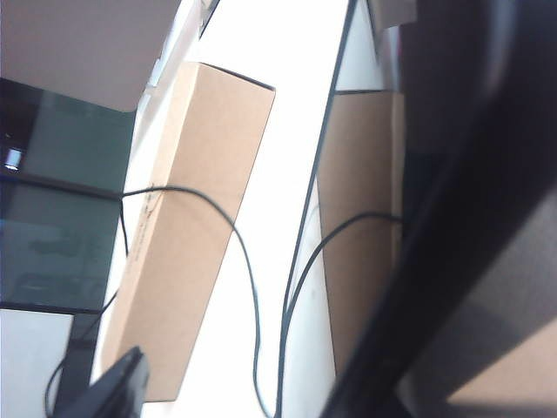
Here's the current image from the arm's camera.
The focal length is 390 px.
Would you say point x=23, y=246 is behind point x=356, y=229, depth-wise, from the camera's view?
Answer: yes
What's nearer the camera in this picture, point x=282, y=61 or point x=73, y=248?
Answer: point x=282, y=61
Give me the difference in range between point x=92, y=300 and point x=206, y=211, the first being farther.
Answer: 7.9ft
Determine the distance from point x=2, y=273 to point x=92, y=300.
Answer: 1.9ft
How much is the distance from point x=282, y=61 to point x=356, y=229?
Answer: 0.6ft
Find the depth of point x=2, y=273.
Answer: 8.4ft
